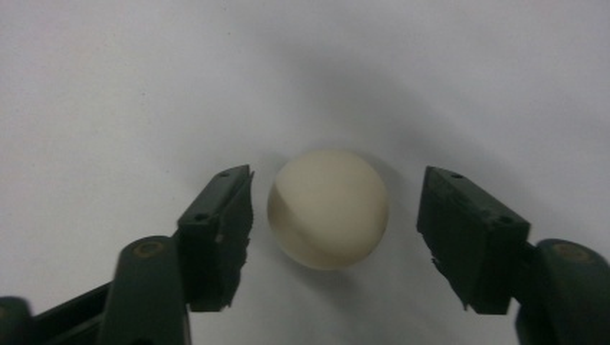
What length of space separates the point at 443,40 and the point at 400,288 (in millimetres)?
103

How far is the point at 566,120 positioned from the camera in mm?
129

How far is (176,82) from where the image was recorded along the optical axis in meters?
0.125

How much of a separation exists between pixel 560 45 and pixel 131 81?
178 millimetres

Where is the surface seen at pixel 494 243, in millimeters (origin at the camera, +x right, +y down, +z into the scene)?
(40, 15, 66)

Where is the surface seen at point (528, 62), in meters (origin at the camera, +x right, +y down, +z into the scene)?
(0.094, -0.046, 0.130)

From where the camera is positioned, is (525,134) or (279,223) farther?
(525,134)

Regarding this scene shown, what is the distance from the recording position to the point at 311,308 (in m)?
0.123

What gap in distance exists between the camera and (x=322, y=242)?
92 millimetres

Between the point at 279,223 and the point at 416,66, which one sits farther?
the point at 416,66

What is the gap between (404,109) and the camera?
12.7 centimetres

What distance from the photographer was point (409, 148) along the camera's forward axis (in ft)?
0.416

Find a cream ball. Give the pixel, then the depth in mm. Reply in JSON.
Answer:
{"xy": [328, 209], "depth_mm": 89}

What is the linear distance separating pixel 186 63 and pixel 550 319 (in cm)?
13.5

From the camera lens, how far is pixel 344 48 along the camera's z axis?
0.419 ft

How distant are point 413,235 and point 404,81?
0.206 ft

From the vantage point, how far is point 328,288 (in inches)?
4.86
